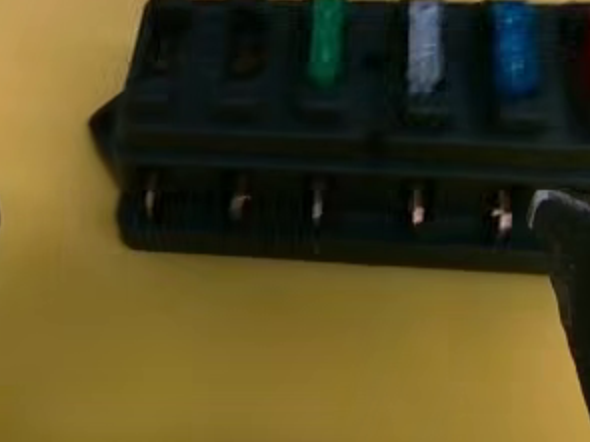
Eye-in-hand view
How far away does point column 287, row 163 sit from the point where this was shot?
0.137 m.
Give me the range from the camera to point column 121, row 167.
0.142 m.
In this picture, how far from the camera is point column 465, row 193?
0.140 m.
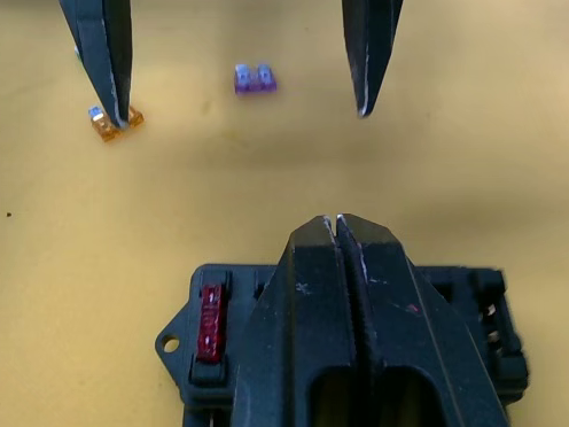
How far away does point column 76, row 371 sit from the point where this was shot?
0.133 m.
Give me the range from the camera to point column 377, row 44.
0.132 m.
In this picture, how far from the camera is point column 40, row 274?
0.147 m.
